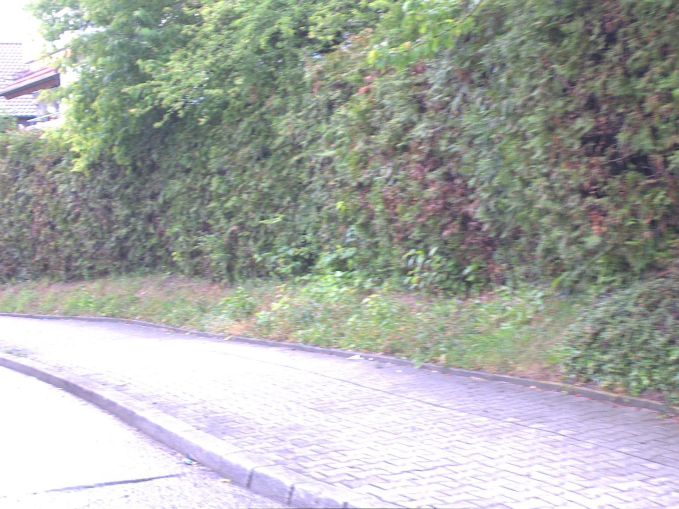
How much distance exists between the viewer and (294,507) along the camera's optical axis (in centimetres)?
739

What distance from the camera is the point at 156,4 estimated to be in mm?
19835

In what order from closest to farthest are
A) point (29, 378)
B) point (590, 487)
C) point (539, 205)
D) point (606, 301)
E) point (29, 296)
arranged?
point (590, 487), point (606, 301), point (539, 205), point (29, 378), point (29, 296)

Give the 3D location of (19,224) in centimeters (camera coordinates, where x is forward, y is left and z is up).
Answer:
(2605, 574, 54)

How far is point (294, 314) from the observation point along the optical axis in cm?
1514

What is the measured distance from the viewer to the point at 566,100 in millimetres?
10001

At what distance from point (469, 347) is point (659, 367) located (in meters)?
2.90

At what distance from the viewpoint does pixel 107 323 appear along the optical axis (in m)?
21.5

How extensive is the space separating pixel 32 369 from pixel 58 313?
8.25 m

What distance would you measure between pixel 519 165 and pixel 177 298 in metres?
10.0

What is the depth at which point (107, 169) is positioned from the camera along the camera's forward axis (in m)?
22.6

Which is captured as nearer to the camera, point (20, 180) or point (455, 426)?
point (455, 426)

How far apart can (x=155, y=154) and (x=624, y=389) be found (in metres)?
12.6

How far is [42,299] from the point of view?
24802 mm

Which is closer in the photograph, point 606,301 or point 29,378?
point 606,301

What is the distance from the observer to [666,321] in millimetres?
9192

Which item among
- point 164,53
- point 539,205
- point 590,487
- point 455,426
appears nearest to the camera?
point 590,487

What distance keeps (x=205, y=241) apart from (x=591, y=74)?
10714 mm

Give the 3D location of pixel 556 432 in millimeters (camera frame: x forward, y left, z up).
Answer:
(8598, -1283, -1049)

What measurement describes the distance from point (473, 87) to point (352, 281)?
3500 millimetres

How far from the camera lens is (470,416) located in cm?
958

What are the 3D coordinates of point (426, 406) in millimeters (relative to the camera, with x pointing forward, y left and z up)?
(10094, -601, -1050)

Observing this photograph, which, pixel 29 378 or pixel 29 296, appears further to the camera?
pixel 29 296
